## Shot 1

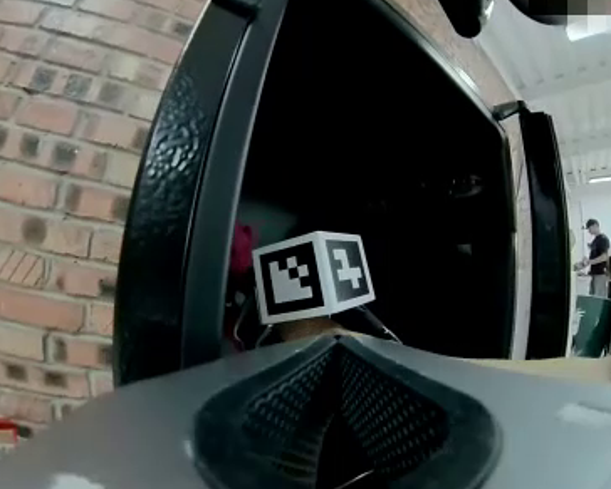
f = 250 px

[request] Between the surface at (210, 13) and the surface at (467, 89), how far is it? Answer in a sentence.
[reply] The surface at (467, 89) and the surface at (210, 13) sit about 0.255 metres from each other.
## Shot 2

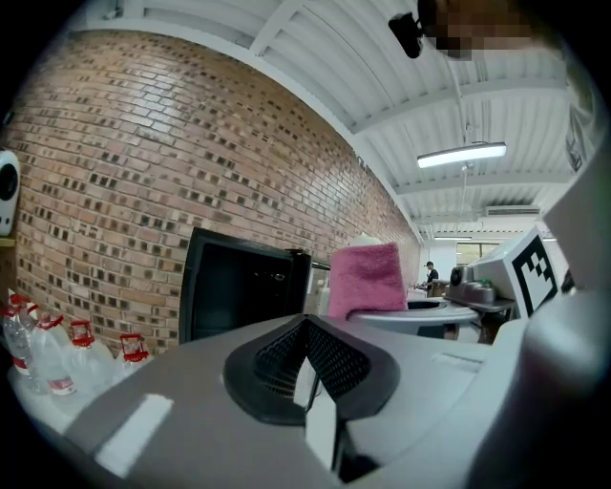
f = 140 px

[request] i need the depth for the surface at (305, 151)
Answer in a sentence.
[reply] The depth at the surface at (305, 151) is 1.051 metres.
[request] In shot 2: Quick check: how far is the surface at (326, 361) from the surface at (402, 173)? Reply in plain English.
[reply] Straight-line distance, the surface at (326, 361) to the surface at (402, 173): 3.150 metres.
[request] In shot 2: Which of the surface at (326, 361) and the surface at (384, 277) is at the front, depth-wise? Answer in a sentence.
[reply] Between the surface at (326, 361) and the surface at (384, 277), the one that comes first in depth is the surface at (326, 361).
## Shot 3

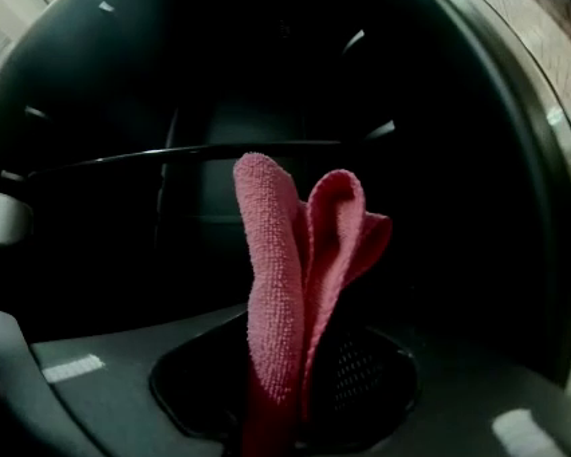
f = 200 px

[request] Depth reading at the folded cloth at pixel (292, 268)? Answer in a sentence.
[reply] Looking through the camera, the folded cloth at pixel (292, 268) is about 0.076 metres away.
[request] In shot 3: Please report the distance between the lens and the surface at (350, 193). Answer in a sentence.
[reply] Relative to the camera, the surface at (350, 193) sits at a depth of 0.086 metres.
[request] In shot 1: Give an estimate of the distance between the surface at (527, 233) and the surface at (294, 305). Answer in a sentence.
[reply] A string stretched from the surface at (527, 233) to the surface at (294, 305) would measure 0.294 metres.
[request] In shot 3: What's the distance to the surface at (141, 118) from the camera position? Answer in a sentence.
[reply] The surface at (141, 118) lies at roughly 0.305 metres from the camera.
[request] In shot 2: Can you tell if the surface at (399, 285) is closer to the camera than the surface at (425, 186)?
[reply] Yep
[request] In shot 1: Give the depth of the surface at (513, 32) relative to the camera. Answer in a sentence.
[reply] Seen from the camera, the surface at (513, 32) lies at a depth of 1.312 metres.
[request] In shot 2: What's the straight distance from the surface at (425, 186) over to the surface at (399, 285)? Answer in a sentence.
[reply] A string stretched from the surface at (425, 186) to the surface at (399, 285) would measure 3.329 metres.
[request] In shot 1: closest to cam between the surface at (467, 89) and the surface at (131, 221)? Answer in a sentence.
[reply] For the surface at (467, 89) versus the surface at (131, 221), closer to the camera is the surface at (131, 221).
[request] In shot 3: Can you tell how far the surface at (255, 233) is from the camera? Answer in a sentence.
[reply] From the lens, the surface at (255, 233) is about 0.077 metres away.
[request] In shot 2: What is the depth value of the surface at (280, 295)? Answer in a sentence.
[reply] The picture puts the surface at (280, 295) at a depth of 0.557 metres.
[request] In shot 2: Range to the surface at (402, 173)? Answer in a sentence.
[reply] Along the camera's viewing axis, the surface at (402, 173) is 2.244 metres out.
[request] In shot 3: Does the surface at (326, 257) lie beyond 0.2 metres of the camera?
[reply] Nope
